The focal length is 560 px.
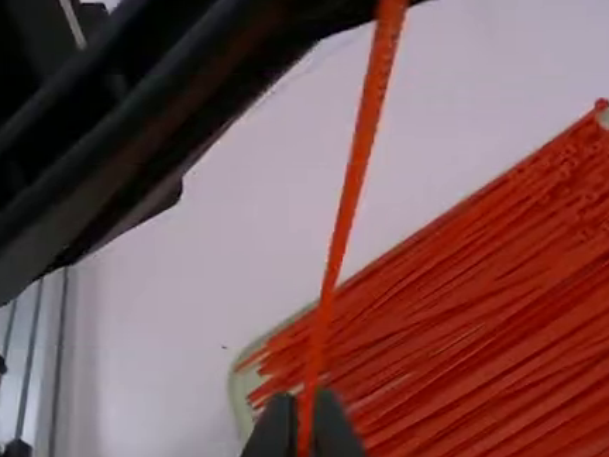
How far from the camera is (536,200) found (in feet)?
1.300

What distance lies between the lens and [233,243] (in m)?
0.571

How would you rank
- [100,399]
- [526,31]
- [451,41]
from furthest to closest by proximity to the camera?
[451,41]
[526,31]
[100,399]

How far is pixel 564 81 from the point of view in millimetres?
483

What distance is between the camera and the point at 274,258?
0.520m

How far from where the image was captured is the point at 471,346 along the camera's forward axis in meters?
0.351

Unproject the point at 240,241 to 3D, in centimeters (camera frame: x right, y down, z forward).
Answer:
(-6.6, 1.3, 56.5)

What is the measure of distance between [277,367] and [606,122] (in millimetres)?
314

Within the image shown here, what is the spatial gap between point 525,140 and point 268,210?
257 mm

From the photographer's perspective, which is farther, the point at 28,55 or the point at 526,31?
the point at 526,31

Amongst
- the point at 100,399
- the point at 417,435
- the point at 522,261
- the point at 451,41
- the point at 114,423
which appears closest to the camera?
the point at 417,435

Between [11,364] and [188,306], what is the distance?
7.78 inches

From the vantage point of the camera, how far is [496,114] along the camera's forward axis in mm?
498

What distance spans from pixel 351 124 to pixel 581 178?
27.1 centimetres

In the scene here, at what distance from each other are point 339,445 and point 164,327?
487 millimetres

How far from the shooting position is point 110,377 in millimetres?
524

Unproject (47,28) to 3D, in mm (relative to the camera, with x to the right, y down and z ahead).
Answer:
(-38, -30, 81)

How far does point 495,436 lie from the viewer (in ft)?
1.008

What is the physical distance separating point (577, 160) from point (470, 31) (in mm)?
273

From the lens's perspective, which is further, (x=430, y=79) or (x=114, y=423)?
(x=430, y=79)

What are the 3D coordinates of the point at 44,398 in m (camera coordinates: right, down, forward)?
(-0.237, 0.155, 0.502)

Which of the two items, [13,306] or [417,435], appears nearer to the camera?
[417,435]

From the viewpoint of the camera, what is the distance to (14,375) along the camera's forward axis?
0.542 m
